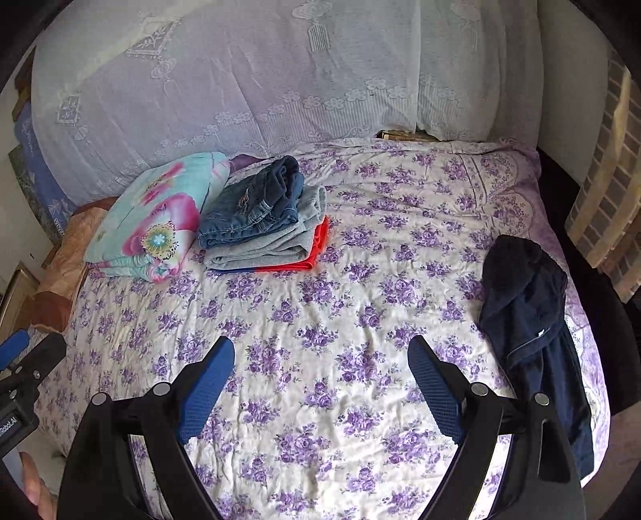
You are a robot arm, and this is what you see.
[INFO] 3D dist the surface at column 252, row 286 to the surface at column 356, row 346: 0.24 metres
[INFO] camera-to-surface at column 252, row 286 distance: 0.50 metres
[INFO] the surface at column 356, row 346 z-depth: 0.41 metres
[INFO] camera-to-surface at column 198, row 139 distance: 0.65 metres
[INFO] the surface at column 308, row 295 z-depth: 0.48 metres
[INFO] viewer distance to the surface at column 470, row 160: 0.54 metres
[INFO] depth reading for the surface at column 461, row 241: 0.52 metres
